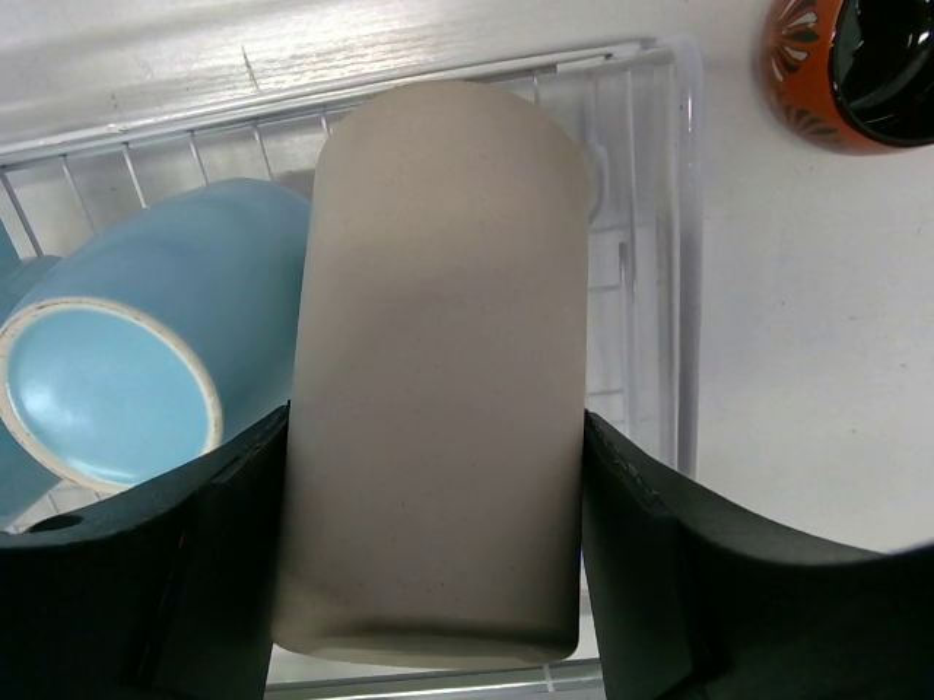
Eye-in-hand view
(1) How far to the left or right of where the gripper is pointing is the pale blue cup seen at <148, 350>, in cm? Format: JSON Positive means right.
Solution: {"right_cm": -7.0}
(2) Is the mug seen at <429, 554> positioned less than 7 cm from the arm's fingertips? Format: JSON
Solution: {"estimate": true}
